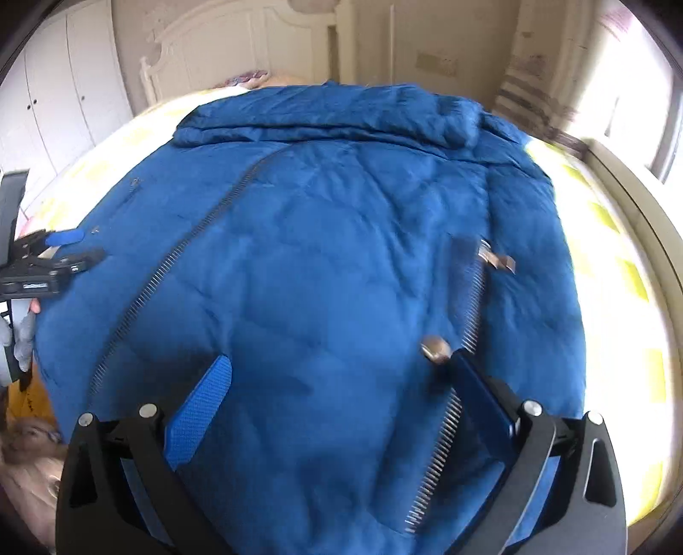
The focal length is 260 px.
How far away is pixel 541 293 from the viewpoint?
0.127 metres

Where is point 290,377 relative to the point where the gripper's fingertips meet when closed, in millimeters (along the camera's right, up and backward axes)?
(-23, -5, 20)

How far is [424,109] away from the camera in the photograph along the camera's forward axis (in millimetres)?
237

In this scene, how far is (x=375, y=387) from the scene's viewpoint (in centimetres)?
10.9

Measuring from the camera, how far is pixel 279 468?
8.7 centimetres

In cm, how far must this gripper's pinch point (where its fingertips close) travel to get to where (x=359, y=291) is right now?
3.5

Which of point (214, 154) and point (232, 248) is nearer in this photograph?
point (232, 248)

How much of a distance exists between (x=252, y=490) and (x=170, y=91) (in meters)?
2.039

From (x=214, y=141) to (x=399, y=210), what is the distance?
27.4cm

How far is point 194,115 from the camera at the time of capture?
0.301 metres

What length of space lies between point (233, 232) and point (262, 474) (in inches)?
5.85

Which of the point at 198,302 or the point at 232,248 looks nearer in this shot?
the point at 198,302

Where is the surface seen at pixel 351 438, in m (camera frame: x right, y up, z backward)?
(0.005, -0.064, -0.095)

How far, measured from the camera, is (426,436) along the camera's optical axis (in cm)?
9.6

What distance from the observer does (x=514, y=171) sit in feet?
0.683

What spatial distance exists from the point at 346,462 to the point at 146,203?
29.4 cm

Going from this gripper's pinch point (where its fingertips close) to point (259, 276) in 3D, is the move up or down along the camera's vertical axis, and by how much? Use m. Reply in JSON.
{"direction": "up", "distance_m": 0.040}

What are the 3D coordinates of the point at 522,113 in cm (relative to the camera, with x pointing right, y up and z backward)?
(60.5, 55.7, -57.3)

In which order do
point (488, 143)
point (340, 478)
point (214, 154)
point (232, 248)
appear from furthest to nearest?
1. point (214, 154)
2. point (488, 143)
3. point (232, 248)
4. point (340, 478)

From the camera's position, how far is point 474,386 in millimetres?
85

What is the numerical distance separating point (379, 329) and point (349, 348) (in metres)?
0.018

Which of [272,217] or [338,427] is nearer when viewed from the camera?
[338,427]

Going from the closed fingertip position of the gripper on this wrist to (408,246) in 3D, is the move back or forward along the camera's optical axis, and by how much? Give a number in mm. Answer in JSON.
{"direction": "forward", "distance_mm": 32}

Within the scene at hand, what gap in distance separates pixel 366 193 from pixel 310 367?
13.6 cm

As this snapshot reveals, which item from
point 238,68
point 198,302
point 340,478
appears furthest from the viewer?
point 238,68

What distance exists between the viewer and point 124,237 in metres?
0.187

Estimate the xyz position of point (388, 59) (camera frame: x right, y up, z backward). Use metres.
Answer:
(0.216, 0.977, -0.832)
